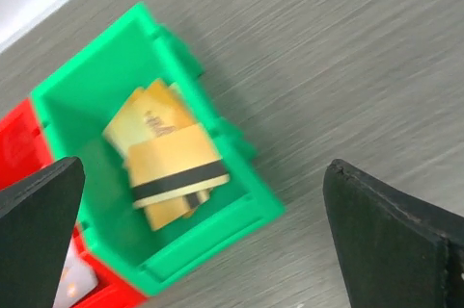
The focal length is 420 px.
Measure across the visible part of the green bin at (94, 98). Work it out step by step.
Real span ≈ 17.9 cm
Edge pixels: (77, 54), (208, 258)
Span in pixels = √((208 - 77)² + (258 - 54)²) = 242 px
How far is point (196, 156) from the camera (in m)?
0.331
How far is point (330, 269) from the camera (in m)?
0.288
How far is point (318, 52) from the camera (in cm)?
32.8
